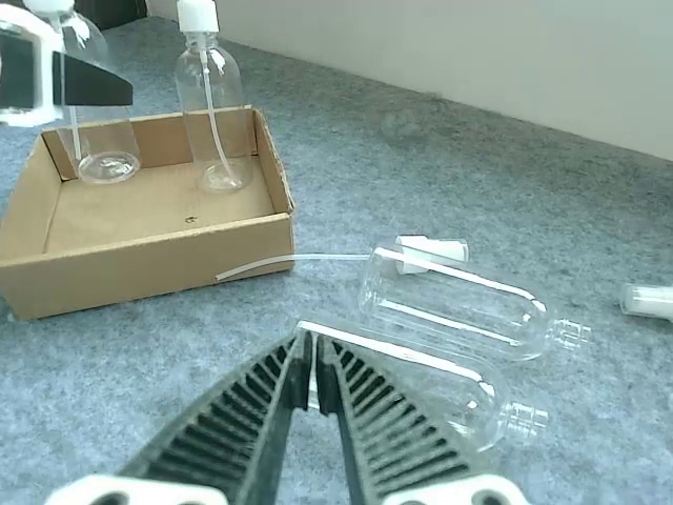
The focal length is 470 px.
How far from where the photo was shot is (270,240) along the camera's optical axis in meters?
0.263

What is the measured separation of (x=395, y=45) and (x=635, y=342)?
0.355m

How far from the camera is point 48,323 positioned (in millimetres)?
255

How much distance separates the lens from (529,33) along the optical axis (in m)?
0.399

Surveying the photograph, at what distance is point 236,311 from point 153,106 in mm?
289

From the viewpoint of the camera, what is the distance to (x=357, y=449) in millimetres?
87

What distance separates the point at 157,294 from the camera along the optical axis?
266 millimetres

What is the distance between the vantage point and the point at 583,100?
0.402 metres

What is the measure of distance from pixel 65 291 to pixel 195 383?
8.7cm

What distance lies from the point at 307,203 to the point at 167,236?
11.7 cm

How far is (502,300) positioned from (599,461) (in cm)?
9.4

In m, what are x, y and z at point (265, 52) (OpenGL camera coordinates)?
(-0.099, 0.240, -0.569)

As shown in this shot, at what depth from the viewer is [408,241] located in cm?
27.7

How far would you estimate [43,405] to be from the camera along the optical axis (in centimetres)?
21.9

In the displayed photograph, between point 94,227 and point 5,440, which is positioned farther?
point 94,227

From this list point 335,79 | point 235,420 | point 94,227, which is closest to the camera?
point 235,420

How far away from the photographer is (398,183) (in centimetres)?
36.0

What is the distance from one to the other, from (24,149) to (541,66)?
44.0cm

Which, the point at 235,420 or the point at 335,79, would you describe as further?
the point at 335,79

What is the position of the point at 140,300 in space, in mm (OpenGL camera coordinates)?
(-117, -27, -267)

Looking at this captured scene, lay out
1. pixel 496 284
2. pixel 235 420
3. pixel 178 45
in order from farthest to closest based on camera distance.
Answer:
pixel 178 45, pixel 496 284, pixel 235 420

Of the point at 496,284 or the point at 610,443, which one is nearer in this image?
the point at 610,443

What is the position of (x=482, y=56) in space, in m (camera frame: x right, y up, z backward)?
(0.121, 0.178, -0.432)
